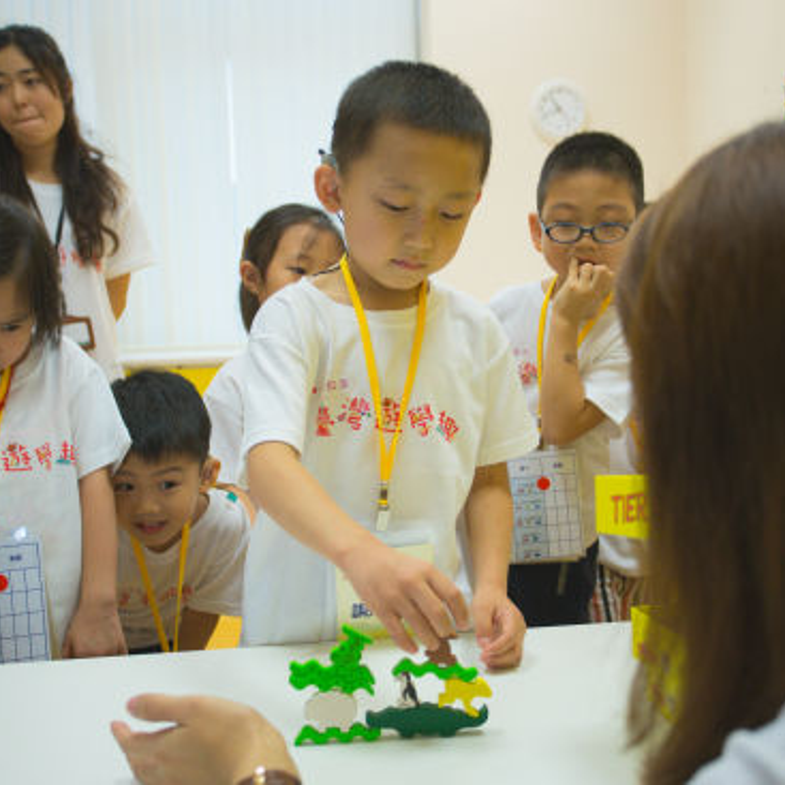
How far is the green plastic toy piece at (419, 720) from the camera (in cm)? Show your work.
Endpoints: (364, 722), (488, 717)
Physical size ≈ 13.1 cm
Size in pixels = sqrt((488 - 364)^2 + (722 - 717)^2) = 124 px
Focal length ≈ 820 px
Distance = focal length * physical size / size in pixels = 820 * 13.1 / 124 = 86.6 cm
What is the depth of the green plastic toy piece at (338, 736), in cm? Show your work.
Endpoints: (294, 737), (382, 733)
Physical size ≈ 9.3 cm
Size in pixels = sqrt((382 - 294)^2 + (737 - 733)^2) = 88 px
Distance = focal length * physical size / size in pixels = 820 * 9.3 / 88 = 86.7 cm
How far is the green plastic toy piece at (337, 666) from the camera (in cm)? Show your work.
Endpoints: (288, 679), (375, 679)
Physical size ≈ 9.4 cm
Size in pixels = 375 - 288 = 87 px
Distance = focal length * physical size / size in pixels = 820 * 9.4 / 87 = 88.6 cm
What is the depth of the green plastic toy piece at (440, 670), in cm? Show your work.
Endpoints: (393, 666), (479, 674)
Physical size ≈ 9.4 cm
Size in pixels = sqrt((479 - 393)^2 + (674 - 666)^2) = 86 px
Distance = focal length * physical size / size in pixels = 820 * 9.4 / 86 = 89.6 cm
